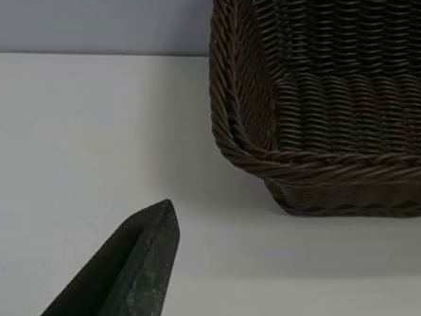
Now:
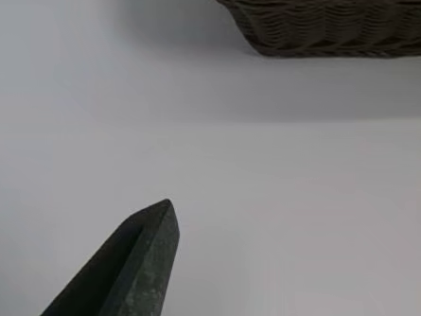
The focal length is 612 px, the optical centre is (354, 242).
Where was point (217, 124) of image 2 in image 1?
[245, 278]
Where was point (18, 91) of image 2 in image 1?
[63, 244]
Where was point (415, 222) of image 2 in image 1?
out of view
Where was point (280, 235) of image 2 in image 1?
out of view
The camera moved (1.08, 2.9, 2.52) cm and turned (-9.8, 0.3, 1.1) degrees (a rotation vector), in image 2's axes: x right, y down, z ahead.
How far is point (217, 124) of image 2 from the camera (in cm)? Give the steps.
Match in image 1: (245, 278)
Lens distortion: small
With the camera's turn undone = (245, 278) rotated by (9.8, -0.3, -1.1) degrees = (241, 175)
Disparity in y = 175 − 124 = 51 px
Pixels from centre = 175 − 242 = -67 px
Depth = (focal length × move down − pixels from centre × move ahead) ÷ disparity = (612 × 2.9 − (-67) × 2.52) ÷ 51 = (1774.8 − (-168.84)) ÷ 51 = 1943.64 ÷ 51 = 38.1 cm
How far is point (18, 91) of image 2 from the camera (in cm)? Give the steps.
Match in image 1: (63, 244)
Lens distortion: small
With the camera's turn undone = (63, 244) rotated by (9.8, -0.3, -1.1) degrees = (54, 144)
Disparity in y = 144 − 91 = 53 px
Pixels from centre = 144 − 242 = -98 px
Depth = (focal length × move down − pixels from centre × move ahead) ÷ disparity = (612 × 2.9 − (-98) × 2.52) ÷ 53 = (1774.8 − (-246.96)) ÷ 53 = 2021.76 ÷ 53 = 38.1 cm
